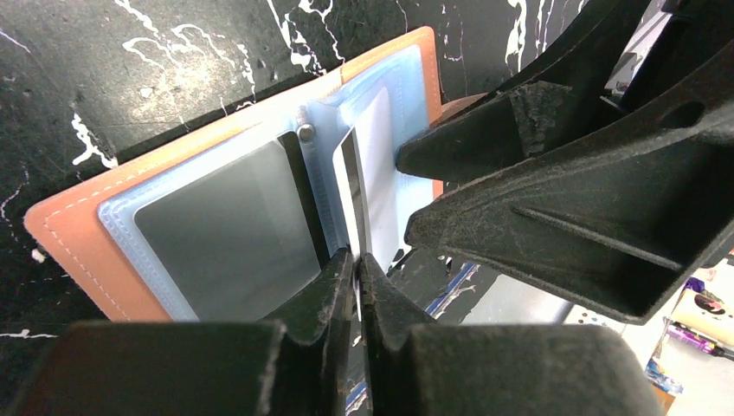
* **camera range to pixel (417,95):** 7 inches
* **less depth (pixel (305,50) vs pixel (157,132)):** Pixel (157,132)
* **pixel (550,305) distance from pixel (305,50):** 22 inches
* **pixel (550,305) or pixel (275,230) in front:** Pixel (275,230)
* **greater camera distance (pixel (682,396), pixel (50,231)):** Pixel (682,396)
